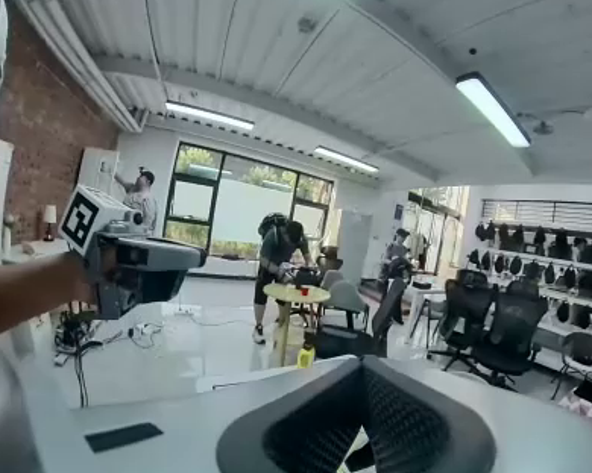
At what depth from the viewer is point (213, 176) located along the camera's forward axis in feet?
15.98

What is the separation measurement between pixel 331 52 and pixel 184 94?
2.40 metres

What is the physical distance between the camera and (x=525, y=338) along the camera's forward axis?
1349 millimetres

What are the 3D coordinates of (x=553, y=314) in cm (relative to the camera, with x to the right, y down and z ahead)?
(296.8, 94.6, 154.0)

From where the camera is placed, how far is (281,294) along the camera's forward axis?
192.5 centimetres

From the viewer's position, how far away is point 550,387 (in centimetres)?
119.7

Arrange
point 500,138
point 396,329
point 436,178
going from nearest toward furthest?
point 500,138, point 396,329, point 436,178

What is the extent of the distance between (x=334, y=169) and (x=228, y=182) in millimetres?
2334

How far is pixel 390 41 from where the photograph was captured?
1.46m

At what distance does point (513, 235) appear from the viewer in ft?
7.04

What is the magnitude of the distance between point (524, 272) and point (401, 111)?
102.22 inches

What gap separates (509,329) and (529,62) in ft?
8.12

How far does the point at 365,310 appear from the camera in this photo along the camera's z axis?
2.14 meters

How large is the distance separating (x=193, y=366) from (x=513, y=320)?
3070 mm

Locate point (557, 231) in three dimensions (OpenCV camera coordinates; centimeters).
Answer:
(303.7, -10.7, 160.2)

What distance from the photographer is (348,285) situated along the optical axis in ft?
7.98

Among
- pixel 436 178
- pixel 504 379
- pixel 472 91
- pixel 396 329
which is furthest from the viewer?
pixel 436 178

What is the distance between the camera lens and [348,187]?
17.066 feet

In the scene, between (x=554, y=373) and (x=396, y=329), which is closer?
(x=554, y=373)

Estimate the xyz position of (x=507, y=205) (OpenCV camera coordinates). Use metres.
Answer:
(7.458, -1.254, 5.974)

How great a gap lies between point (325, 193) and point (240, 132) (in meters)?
2.31

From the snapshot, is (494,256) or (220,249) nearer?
(494,256)

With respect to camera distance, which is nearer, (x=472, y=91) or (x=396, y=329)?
(x=472, y=91)
